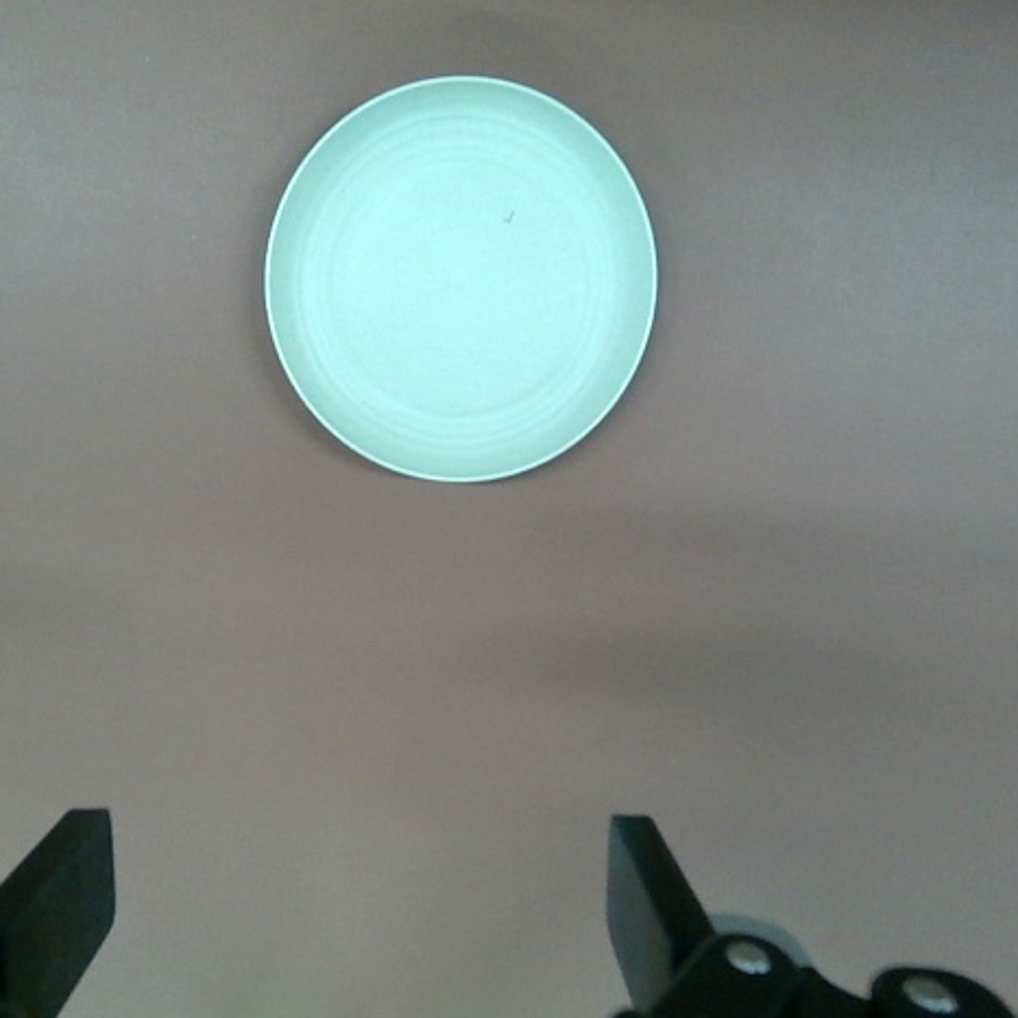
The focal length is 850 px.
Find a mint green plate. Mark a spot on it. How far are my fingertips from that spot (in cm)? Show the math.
Where the fingertips would meet: at (368, 833), depth ≈ 16.4 cm
Mint green plate: at (458, 282), depth ≈ 50.4 cm
Ahead = object depth - fingertip depth = 50.4 - 16.4 = 34.0 cm
Right of the fingertips ≈ 3.2 cm
Down from the fingertips ≈ -20.6 cm
Straight-line distance = √(ahead² + right² + down²) = √(34.0² + 3.2² + (-20.6)²) = 39.9 cm
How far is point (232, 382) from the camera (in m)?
0.521
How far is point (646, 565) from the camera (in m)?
0.552
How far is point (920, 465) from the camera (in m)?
0.537
